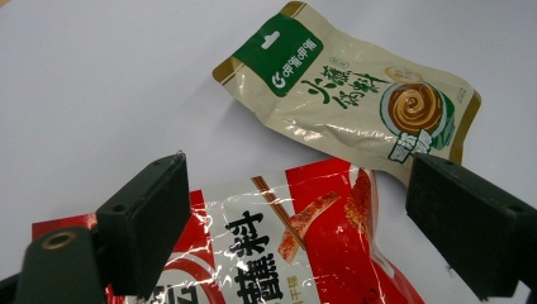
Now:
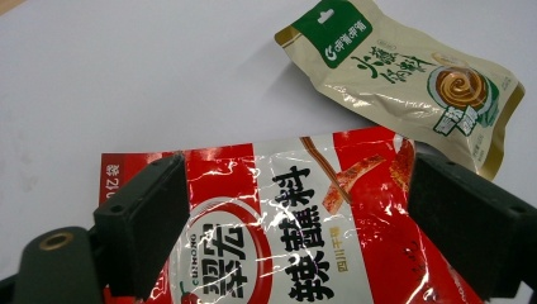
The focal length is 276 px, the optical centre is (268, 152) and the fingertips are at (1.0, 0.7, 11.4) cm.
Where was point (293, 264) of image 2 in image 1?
out of view
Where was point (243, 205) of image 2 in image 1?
[196, 260]
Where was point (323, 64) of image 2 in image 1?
[270, 94]
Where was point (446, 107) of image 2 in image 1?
[399, 133]
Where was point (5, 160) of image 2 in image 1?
out of view
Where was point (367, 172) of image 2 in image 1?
[322, 214]
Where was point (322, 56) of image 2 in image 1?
[268, 85]
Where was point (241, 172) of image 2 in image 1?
[192, 223]
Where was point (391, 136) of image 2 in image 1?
[347, 167]
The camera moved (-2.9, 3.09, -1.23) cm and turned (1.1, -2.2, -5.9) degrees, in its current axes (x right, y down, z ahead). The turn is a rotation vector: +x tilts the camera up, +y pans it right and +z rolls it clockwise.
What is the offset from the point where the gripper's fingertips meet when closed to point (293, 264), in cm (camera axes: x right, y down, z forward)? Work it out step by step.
In image 1: out of view, so can't triangulate
Depth by eye ~ 16.9 cm
Right of the camera = (x - centre x) * depth / focal length = (293 - 268) * 16.9 / 276 = 1.5 cm
Down from the camera = (y - centre y) * depth / focal length = (264 - 152) * 16.9 / 276 = 6.9 cm
From the fingertips = (right, down, depth) - fingertips = (1.5, 6.9, 16.9) - (1.0, 0.7, 11.4) = (0.5, 6.2, 5.5) cm
Between the fingers? no
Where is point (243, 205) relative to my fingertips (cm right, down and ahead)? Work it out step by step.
In image 1: (196, 260)
Lens distortion: small
Corrected for the turn = (196, 260) rotated by (-1.1, 2.2, 5.9) degrees = (196, 258)
Parallax in y = 258 - 205 = 53 px
Pixels from centre = 258 - 152 = 106 px
Depth = (focal length * move down - pixels from centre * move ahead) / parallax = (276 * 3.09 - 106 * (-1.23)) / 53 = (852.84 - (-130.38)) / 53 = 983.22 / 53 = 18.6 cm
Right of the camera = (x - centre x) * depth / focal length = (243 - 268) * 18.6 / 276 = -1.7 cm
Down from the camera = (y - centre y) * depth / focal length = (205 - 152) * 18.6 / 276 = 3.6 cm
From the fingertips = (right, down, depth) - fingertips = (-1.7, 3.6, 18.6) - (1.0, 0.7, 11.4) = (-2.7, 2.9, 7.2) cm
Between the fingers? no
